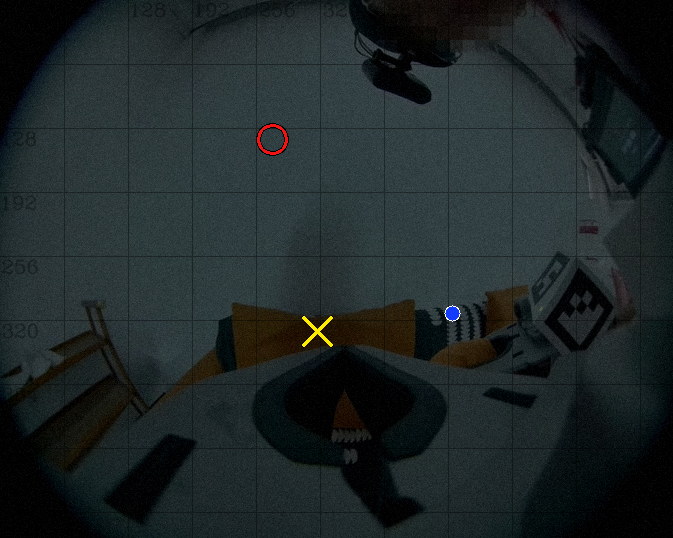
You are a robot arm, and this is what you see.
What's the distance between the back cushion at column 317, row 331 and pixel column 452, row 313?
Between the back cushion at column 317, row 331 and pixel column 452, row 313, the distance is 47.8 cm.
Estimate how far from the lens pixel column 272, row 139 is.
From where the picture was taken, pixel column 272, row 139 is about 44.4 cm away.
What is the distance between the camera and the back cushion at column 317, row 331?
The camera is separated from the back cushion at column 317, row 331 by 35.5 cm.
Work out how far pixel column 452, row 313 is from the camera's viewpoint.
From where the picture was taken, pixel column 452, row 313 is about 48.4 cm away.
